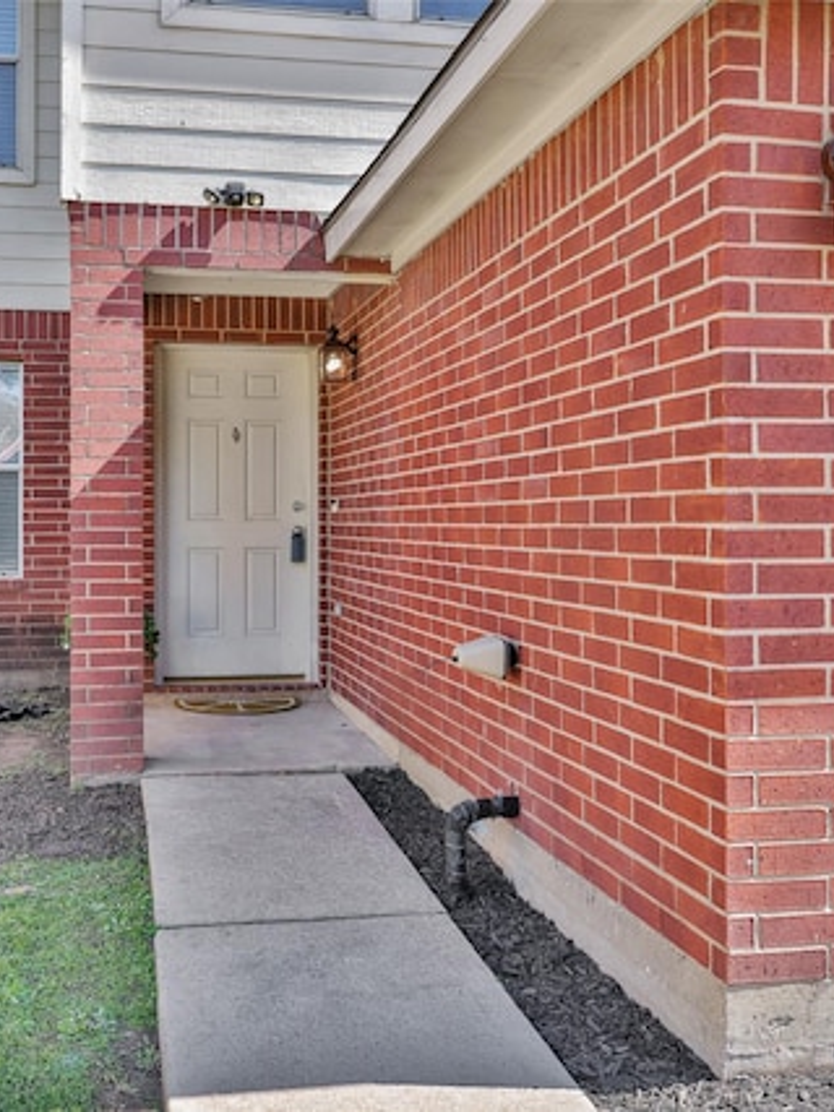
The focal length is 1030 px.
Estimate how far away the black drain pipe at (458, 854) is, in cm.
345.3
